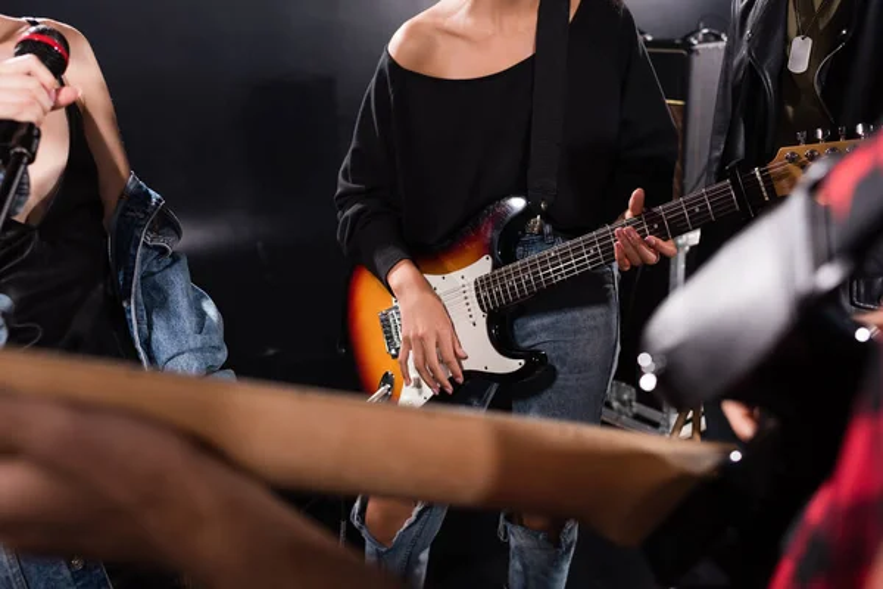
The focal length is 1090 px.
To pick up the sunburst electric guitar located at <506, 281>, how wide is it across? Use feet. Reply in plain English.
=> 0.9 ft
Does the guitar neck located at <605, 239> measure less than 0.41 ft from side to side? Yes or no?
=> Yes
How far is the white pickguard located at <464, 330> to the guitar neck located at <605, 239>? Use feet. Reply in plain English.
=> Close to 0.9 ft.
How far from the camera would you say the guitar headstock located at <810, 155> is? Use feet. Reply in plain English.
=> Depth: 5.1 ft.
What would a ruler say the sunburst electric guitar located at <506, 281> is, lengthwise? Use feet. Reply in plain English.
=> Looks like 2.8 ft.
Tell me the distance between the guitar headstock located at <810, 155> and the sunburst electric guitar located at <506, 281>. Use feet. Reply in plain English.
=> About 1.6 ft.
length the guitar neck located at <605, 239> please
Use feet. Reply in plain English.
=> About 1.6 ft, I think.
